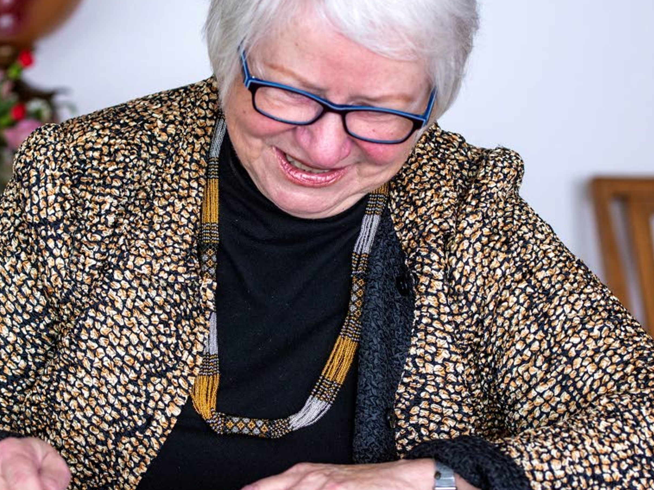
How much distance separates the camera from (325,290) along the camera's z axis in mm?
1286

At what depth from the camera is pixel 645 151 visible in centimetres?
261

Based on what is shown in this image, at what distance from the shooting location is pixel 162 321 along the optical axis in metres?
1.21

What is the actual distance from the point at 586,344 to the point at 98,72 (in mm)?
1413

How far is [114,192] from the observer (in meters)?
1.26

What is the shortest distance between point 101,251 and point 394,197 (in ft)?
1.09

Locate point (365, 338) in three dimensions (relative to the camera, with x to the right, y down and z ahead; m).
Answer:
(0.04, 0.10, 1.24)

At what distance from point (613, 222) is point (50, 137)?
5.11 feet

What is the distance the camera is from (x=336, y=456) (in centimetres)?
125

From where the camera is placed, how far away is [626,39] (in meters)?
2.58

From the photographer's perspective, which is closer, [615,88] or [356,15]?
[356,15]

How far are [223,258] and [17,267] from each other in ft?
0.72

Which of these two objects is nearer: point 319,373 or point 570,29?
point 319,373

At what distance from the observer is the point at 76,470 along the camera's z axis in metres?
1.22

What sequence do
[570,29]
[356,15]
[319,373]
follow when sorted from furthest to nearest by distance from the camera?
[570,29] > [319,373] > [356,15]

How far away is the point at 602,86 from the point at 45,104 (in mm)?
1204

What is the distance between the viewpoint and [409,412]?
1.24 meters

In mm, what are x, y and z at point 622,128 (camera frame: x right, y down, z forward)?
(652, -257, 2592)

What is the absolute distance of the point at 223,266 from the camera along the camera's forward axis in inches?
50.3

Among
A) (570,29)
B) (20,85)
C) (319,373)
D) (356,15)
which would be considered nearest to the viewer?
(356,15)

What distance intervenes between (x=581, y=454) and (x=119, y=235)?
52 cm

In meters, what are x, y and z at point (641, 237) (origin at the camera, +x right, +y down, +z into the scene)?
(0.65, -0.02, 2.44)

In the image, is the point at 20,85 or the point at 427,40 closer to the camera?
the point at 427,40
